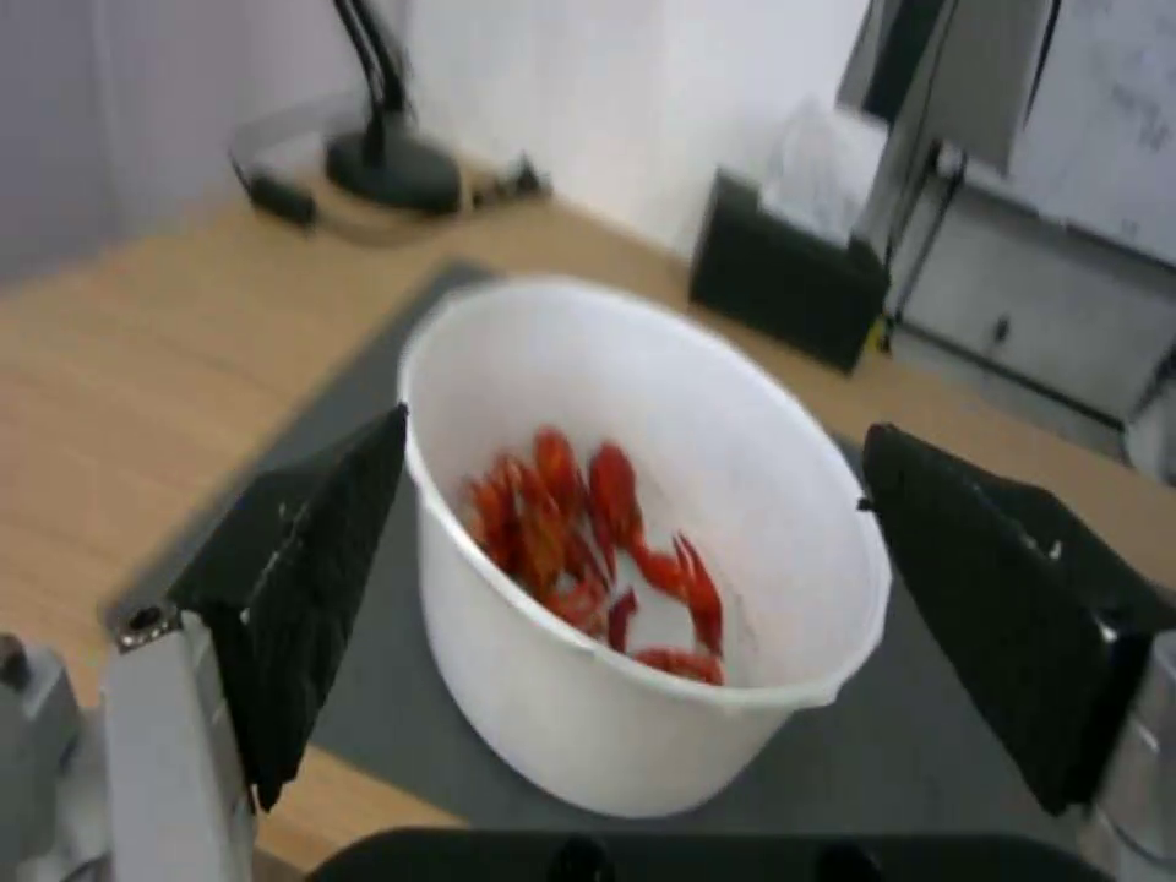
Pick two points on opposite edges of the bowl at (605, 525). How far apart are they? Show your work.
Physical size ≈ 21.6 cm
Edges: (433, 660), (782, 387)
Size in pixels = √((782 - 433)² + (660 - 387)²) = 443 px
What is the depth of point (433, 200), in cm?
60.4
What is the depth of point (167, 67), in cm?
79.2
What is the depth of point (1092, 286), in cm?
258.4
